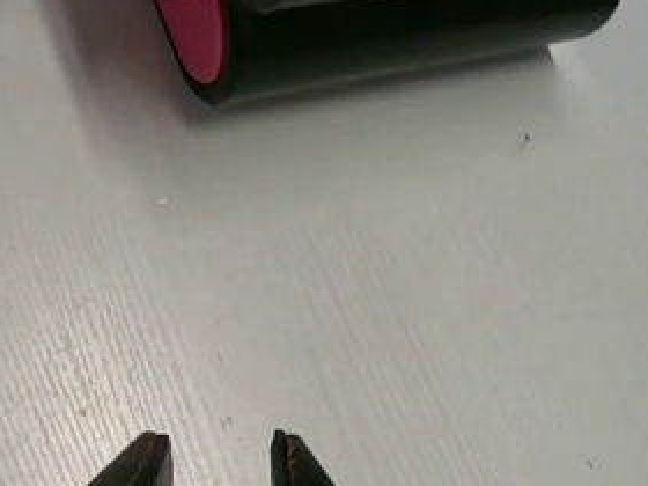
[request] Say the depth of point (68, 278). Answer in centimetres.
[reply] Estimated at 33.2 centimetres.
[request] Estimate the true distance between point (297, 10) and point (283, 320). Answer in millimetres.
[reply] Around 116 millimetres, point to point.
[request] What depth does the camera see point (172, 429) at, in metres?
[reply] That's 0.324 metres.
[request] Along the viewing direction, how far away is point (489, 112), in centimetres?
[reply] It's roughly 43.8 centimetres from the lens.
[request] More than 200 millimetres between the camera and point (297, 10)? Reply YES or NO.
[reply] YES
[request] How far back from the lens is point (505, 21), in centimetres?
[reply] I'd say 40.5 centimetres.
